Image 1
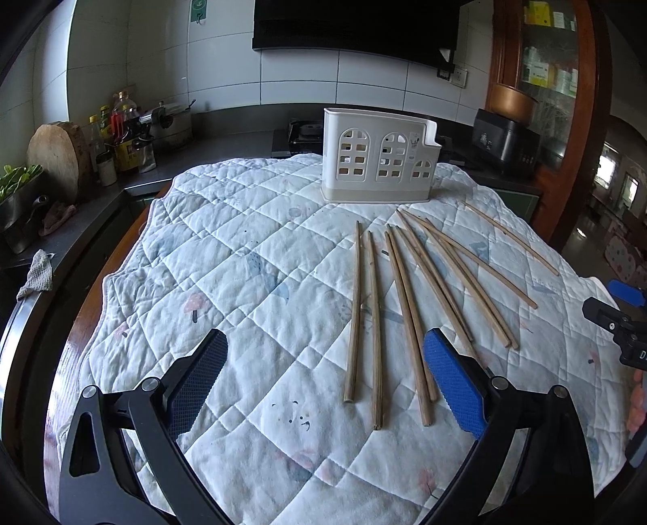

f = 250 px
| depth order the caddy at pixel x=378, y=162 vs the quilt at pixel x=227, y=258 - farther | The caddy |
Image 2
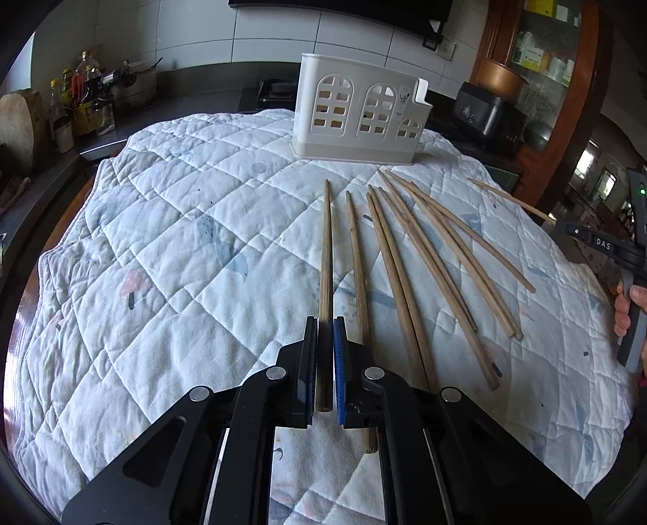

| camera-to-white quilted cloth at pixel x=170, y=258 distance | 17 cm |
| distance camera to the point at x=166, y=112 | 52 cm |
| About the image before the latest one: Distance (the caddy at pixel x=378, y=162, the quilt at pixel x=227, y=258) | 25 cm |
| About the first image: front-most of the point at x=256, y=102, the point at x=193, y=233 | The point at x=193, y=233 |
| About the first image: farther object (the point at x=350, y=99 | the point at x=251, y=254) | The point at x=350, y=99 |
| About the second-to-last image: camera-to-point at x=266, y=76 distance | 81 cm |
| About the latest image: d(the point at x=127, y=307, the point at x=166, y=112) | 69 cm |
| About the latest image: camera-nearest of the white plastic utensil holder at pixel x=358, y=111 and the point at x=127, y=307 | The point at x=127, y=307 |
